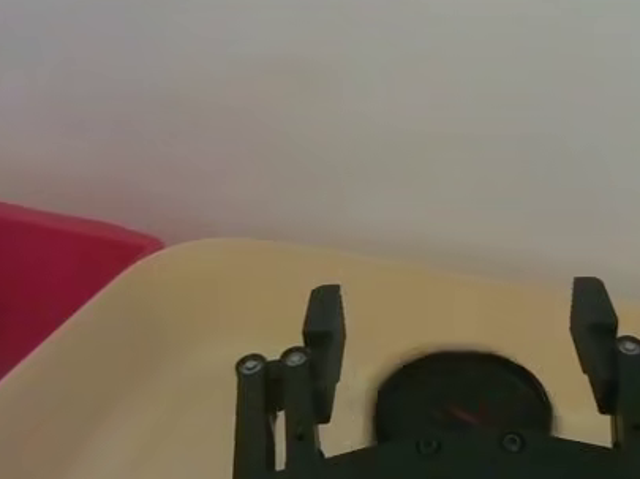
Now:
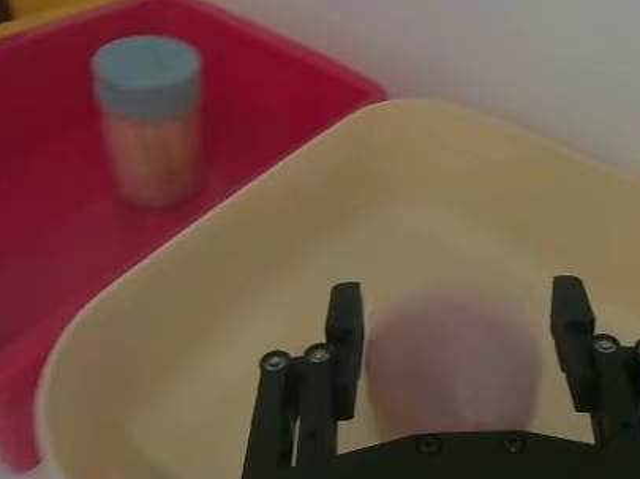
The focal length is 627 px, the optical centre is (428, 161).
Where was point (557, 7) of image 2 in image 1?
[300, 128]
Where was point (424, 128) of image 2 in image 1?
[205, 266]
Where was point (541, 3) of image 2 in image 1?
[286, 128]
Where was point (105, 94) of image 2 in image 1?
out of view
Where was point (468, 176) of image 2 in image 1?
[260, 298]
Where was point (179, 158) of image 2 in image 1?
out of view
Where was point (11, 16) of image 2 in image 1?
out of view
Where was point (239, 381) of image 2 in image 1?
out of view
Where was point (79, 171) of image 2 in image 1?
out of view
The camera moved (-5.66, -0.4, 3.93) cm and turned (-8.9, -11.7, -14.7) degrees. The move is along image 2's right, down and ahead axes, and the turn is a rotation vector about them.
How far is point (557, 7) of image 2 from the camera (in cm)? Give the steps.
Match in image 1: (300, 128)
Lens distortion: small
With the camera's turn undone = (300, 128) rotated by (8.9, 11.7, 14.7) degrees = (452, 16)
Parallax in x = 452 − 557 = -105 px
Pixels from centre = 452 − 428 = 24 px
Depth = (focal length × move right − pixels from centre × move ahead) ÷ parallax = (627 × (-5.66) − 24 × 3.93) ÷ (-105) = (-3548.82 − 94.32) ÷ (-105) = -3643.14 ÷ (-105) = 34.7 cm
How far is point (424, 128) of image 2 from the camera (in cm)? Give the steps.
Match in image 1: (205, 266)
Lens distortion: small
With the camera's turn undone = (205, 266) rotated by (8.9, 11.7, 14.7) degrees = (335, 125)
Parallax in x = 335 − 424 = -89 px
Pixels from centre = 335 − 428 = -93 px
Depth = (focal length × move right − pixels from centre × move ahead) ÷ parallax = (627 × (-5.66) − (-93) × 3.93) ÷ (-89) = (-3548.82 − (-365.49)) ÷ (-89) = -3183.33 ÷ (-89) = 35.8 cm
